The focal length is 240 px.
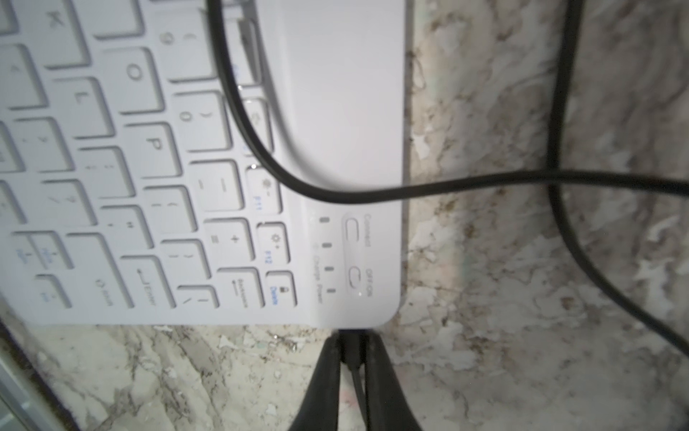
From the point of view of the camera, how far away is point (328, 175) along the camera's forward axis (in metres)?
0.070

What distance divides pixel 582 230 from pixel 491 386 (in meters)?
0.068

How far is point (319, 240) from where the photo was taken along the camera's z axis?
7.8 cm

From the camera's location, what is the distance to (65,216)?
80 mm

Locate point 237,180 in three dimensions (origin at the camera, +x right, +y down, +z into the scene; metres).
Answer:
(-0.034, -0.010, 0.074)

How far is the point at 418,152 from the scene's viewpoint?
0.071 m

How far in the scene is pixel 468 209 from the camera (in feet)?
0.250

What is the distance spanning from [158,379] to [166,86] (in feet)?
0.389

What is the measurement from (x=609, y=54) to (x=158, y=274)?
14.8cm

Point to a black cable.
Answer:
[373,192]

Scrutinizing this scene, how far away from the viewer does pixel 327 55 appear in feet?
0.198

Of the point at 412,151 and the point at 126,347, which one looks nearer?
the point at 412,151

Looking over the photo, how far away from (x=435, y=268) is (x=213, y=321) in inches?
3.35

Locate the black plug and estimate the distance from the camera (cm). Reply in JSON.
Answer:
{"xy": [350, 348], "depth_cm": 9.3}

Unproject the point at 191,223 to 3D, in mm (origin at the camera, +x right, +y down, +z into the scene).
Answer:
(-51, 3, 79)

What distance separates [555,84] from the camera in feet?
0.206

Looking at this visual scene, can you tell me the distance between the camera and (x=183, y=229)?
0.080 metres

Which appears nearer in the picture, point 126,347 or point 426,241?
point 426,241
